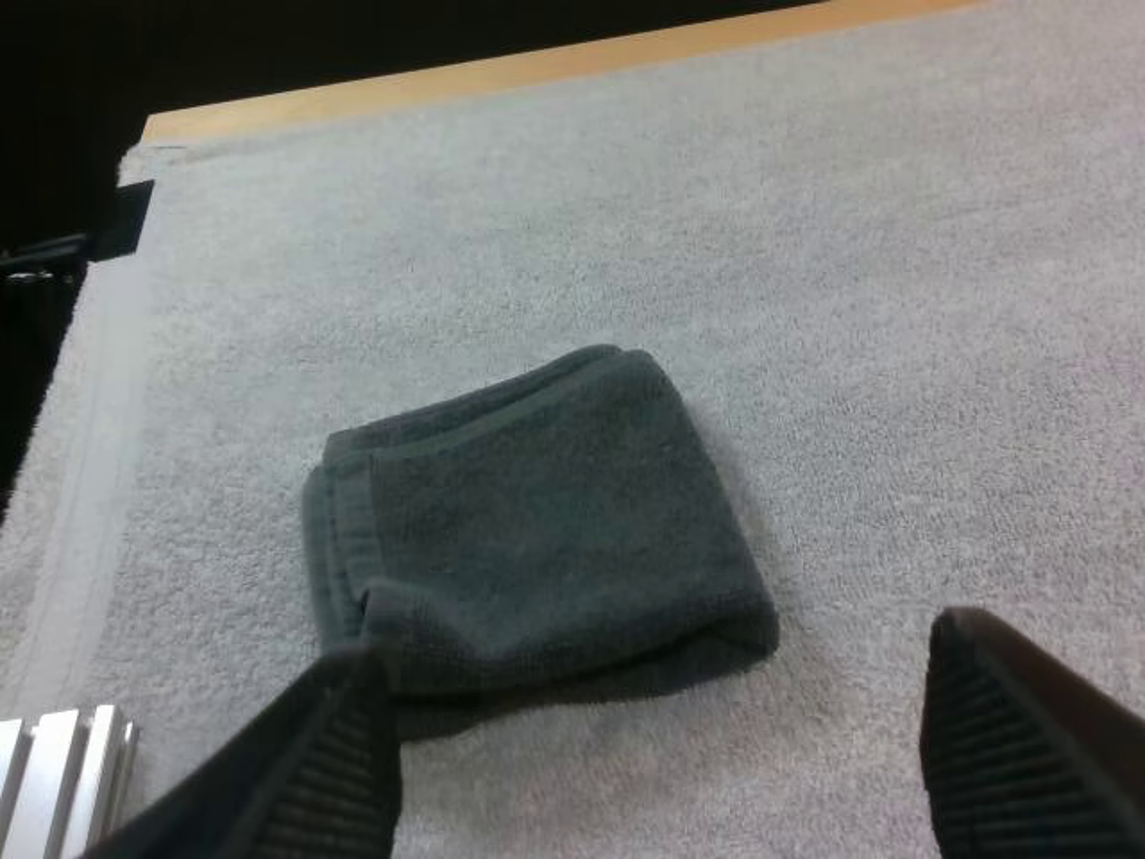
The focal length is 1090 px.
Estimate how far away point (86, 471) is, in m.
0.47
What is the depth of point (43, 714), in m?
0.38
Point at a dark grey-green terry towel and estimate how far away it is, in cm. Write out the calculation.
Pixel: (526, 537)
Endpoints: (318, 625), (720, 489)
Size in pixels = √((720 − 318)² + (625 − 489)²) = 424 px
Physical size ≈ 14.6 cm
Distance = focal length × physical size ÷ size in pixels = 1090 × 14.6 ÷ 424 = 37.5 cm
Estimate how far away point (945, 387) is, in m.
0.44
